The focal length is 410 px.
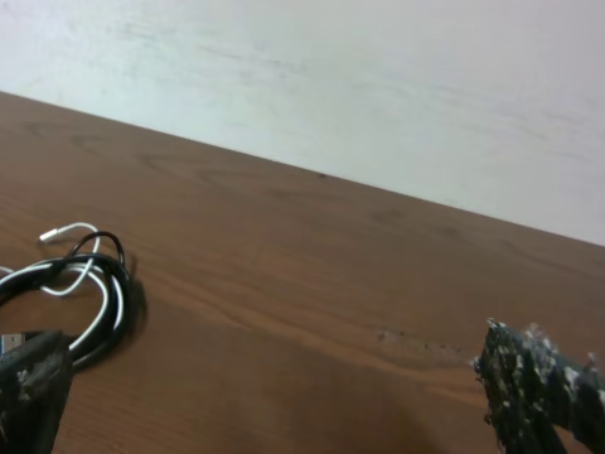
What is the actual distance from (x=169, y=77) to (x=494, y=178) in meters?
0.491

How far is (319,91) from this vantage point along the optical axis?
22.54 inches

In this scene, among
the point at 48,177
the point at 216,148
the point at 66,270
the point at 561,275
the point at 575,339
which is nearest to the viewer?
the point at 66,270

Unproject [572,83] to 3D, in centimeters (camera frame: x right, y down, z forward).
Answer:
(32.2, -17.1, 51.4)

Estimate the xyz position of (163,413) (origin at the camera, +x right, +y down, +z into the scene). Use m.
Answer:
(-0.090, 0.119, 0.255)

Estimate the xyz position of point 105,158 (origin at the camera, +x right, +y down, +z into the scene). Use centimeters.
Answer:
(-26.9, -9.4, 53.5)

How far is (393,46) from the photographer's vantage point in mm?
530

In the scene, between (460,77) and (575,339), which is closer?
(575,339)

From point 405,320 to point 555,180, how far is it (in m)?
0.340

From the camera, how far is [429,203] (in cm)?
60.6

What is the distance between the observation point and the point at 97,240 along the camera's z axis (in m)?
0.382

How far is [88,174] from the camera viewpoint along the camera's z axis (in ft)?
1.609

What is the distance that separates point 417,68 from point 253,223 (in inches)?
11.52

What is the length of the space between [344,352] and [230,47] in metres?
0.447

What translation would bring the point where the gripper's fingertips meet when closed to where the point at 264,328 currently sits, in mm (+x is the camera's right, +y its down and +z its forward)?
(-24, 49, 241)

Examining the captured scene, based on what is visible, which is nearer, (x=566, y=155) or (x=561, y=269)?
(x=561, y=269)

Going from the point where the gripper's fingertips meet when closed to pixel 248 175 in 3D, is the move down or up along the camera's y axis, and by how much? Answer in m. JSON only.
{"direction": "up", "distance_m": 0.106}

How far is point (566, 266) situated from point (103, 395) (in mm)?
529

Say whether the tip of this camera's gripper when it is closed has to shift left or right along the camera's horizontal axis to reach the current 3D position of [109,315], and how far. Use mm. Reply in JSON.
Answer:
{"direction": "left", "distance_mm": 132}

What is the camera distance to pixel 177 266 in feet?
1.239

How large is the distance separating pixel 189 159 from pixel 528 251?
0.468 m

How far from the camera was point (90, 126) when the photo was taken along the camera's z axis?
617 millimetres

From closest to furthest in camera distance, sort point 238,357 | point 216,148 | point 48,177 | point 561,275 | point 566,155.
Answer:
point 238,357
point 48,177
point 561,275
point 566,155
point 216,148

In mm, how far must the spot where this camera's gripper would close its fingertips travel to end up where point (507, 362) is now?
51

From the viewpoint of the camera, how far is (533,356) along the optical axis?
0.082m

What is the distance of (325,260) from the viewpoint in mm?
434

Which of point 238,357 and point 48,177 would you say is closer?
point 238,357
